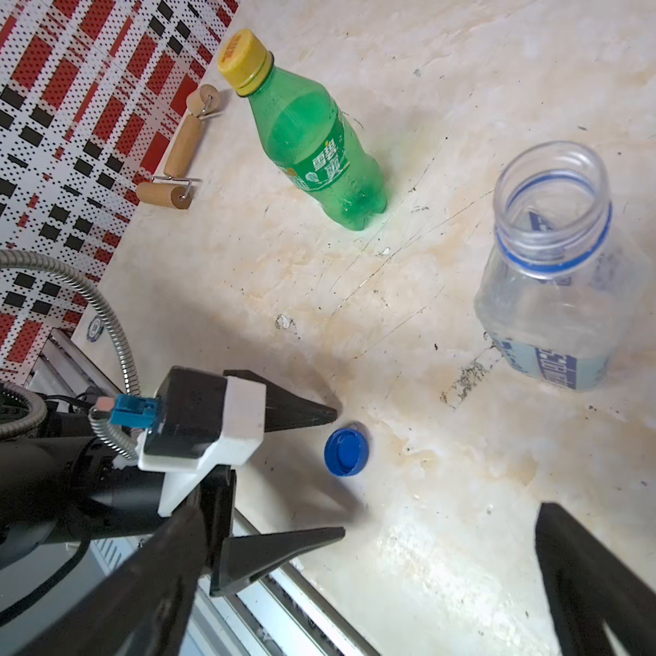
> Which of the blue cap at pixel (347, 443) or the green bottle at pixel (310, 144) would leave more free room in a box after being packed?
the blue cap
> Is it a mistake to try to cover the blue cap at pixel (347, 443) with a cloth cut exactly to the outline of the green bottle at pixel (310, 144)?
no
> Between the blue cap at pixel (347, 443) and the yellow cap at pixel (245, 62), which has the larger pixel column number, counting from the image's left edge: the blue cap at pixel (347, 443) or the yellow cap at pixel (245, 62)?
the blue cap
> If the photo were rotated 90 degrees counterclockwise, would the yellow cap at pixel (245, 62) appear above or below the blue cap at pixel (347, 443)?
below
